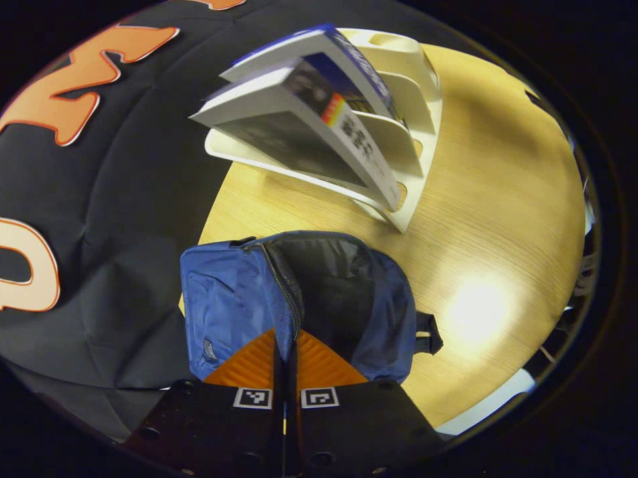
Along the viewing direction, how far away is the spot at (343, 117)?

About 13.4cm

how far is the spot at (343, 117) from the spot at (325, 127) in real life

About 1.8cm

How far is the spot at (139, 141) to the spot at (135, 314)?

About 53.3cm

Range to the spot at (184, 152)?

About 35.4cm

How far away from the viewer does the spot at (135, 314) sit?

About 40.7cm

Estimate the true distance between the spot at (311, 224) and the spot at (340, 177).

About 12.3cm

What's the range from the camera to the spot at (325, 127)?

About 13.3cm

